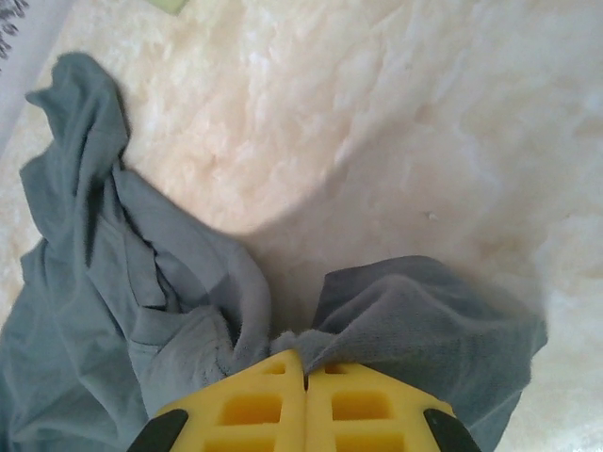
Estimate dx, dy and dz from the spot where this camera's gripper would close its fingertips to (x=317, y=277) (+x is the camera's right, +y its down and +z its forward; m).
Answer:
(0.010, -0.005, 0.146)

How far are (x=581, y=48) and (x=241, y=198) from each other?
215 mm

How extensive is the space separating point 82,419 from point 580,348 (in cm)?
40.7

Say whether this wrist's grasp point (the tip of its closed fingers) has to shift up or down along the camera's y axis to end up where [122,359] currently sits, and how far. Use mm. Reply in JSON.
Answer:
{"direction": "down", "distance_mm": 82}

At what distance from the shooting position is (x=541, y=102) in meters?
0.18

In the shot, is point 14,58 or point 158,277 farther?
point 14,58

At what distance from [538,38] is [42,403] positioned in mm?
530

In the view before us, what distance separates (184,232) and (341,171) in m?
0.14

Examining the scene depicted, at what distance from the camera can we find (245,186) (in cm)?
27.8

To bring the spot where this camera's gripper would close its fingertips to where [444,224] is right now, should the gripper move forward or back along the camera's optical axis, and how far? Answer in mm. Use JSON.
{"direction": "forward", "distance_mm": 105}

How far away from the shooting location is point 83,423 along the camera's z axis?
35.2 centimetres

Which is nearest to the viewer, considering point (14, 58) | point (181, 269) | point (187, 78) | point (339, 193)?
point (339, 193)

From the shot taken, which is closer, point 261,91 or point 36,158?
point 261,91

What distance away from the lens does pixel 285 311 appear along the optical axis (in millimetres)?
251

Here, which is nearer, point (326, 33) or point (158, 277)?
point (326, 33)

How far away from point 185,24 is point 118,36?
0.362 feet

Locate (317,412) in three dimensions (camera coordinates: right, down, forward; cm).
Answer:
(0.3, 3.1, 6.3)

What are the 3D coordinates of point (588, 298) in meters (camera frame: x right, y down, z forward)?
(0.127, 0.030, 0.163)

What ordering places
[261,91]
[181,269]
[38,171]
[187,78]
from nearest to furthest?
1. [261,91]
2. [181,269]
3. [187,78]
4. [38,171]

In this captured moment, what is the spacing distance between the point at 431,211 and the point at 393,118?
0.06 m

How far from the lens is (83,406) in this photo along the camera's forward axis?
362mm

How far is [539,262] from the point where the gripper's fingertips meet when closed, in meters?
0.14

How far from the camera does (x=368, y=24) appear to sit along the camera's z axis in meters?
0.23

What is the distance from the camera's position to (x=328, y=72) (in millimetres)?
245

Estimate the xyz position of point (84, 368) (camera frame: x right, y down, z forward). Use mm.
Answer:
(-198, 126, 334)

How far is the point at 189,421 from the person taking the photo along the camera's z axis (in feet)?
0.20

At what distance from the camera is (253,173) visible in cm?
27.5
